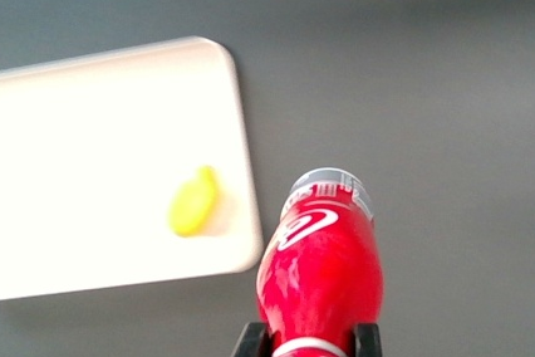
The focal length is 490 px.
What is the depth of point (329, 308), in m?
0.146
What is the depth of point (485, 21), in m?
0.519
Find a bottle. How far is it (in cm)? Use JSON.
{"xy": [319, 273], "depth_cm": 15.7}
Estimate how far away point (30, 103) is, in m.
0.571
